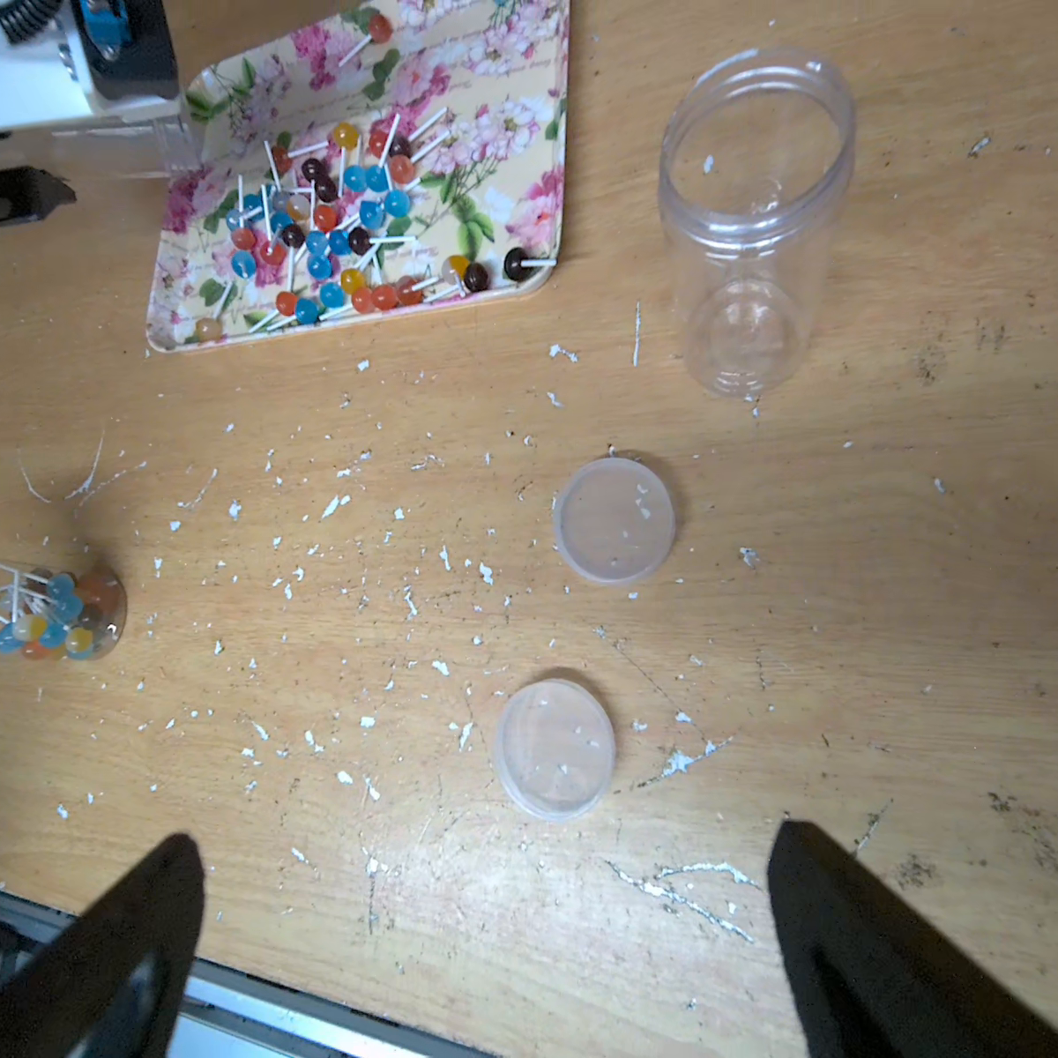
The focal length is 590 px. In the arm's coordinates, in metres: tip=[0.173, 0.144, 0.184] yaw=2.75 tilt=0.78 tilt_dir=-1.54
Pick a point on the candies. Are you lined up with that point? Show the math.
Candies: at (324, 228)
Spot straight below the gripper: (637, 746)
Offset right in the picture ≈ -0.176 m
Offset up in the picture ≈ 0.284 m
Picture right, in the arm's axes = (cos(yaw), sin(yaw)) = (cos(2.75), sin(2.75)) = (-0.924, 0.382)
Picture up, in the arm's axes = (-sin(yaw), cos(yaw)) = (-0.382, -0.924)
Move = offset right × picture right + offset up × picture up = -0.176 × (-0.924, 0.382) + 0.284 × (-0.382, -0.924) = (0.054, -0.330) m
Target = tip + move = (0.173, 0.144) + (0.054, -0.330) = (0.227, -0.186) m
Length of the move = √(0.054² + (-0.330)²) = 0.334 m
Lined up (within 0.02 m)? 0.334 ≥ 0.02, so no
